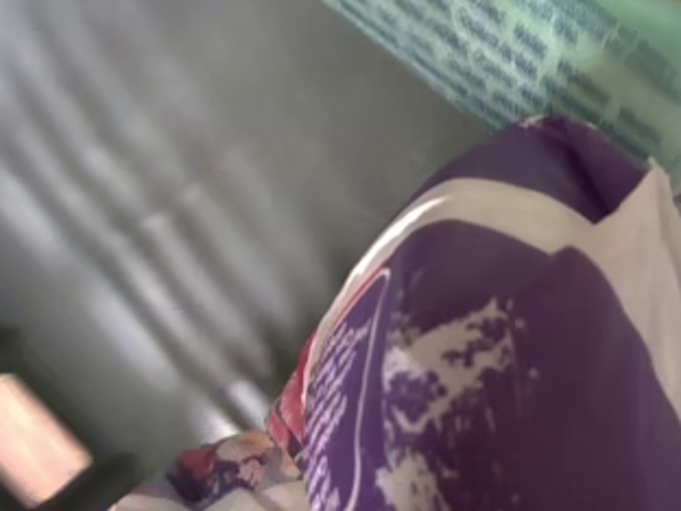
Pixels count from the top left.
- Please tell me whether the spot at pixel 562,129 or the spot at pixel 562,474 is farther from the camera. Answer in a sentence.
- The spot at pixel 562,129 is the more distant one.
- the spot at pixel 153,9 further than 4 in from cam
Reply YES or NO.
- YES
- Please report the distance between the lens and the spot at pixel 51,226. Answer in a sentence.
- I'd say 6.4 in.
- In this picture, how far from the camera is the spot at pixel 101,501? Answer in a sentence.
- The camera is 6.3 in from the spot at pixel 101,501.
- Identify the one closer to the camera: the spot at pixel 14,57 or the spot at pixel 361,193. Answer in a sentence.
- The spot at pixel 361,193 is closest.
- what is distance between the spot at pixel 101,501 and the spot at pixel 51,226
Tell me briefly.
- Approximately 2.3 in.
